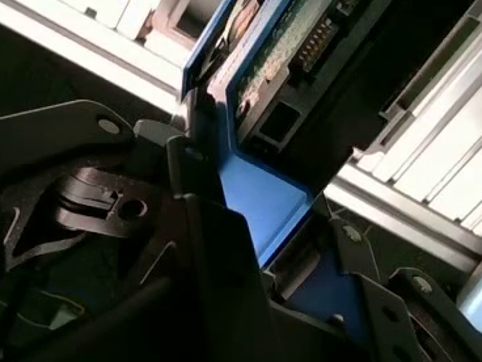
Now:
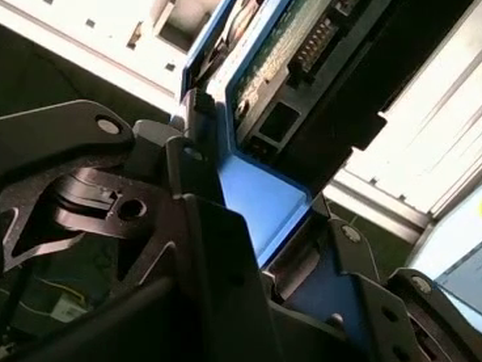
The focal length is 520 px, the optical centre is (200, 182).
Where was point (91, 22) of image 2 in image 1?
[91, 12]
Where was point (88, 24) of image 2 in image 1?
[89, 14]
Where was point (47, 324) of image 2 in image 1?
[46, 337]
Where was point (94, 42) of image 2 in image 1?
[98, 37]
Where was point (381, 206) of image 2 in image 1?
[430, 228]
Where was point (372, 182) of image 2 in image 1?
[424, 203]
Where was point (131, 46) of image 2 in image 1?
[140, 40]
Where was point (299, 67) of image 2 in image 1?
moved
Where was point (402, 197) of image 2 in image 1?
[458, 220]
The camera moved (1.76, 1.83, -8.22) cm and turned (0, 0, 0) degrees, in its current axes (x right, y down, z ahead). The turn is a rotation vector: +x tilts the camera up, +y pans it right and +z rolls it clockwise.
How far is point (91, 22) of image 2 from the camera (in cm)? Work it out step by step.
Match in image 1: (91, 12)
Lens distortion: small
Corrected for the turn = (91, 12) rotated by (0, 0, 0) degrees = (91, 12)
Disparity in y = 12 - 22 = -10 px
Pixels from centre = 12 - 182 = -170 px
Depth = (focal length * move down - pixels from centre * move ahead) / disparity = (520 * 1.83 - (-170) * (-8.22)) / (-10) = (951.6 - 1397.4) / (-10) = -445.8 / (-10) = 44.6 cm
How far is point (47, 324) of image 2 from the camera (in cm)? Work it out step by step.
Match in image 1: (46, 337)
Lens distortion: small
Corrected for the turn = (46, 337) rotated by (0, 0, 0) degrees = (46, 337)
Disparity in y = 337 - 324 = 13 px
Pixels from centre = 337 - 182 = 155 px
Depth = (focal length * move down - pixels from centre * move ahead) / disparity = (520 * 1.83 - 155 * (-8.22)) / 13 = (951.6 - (-1274.1)) / 13 = 2225.7 / 13 = 171.2 cm
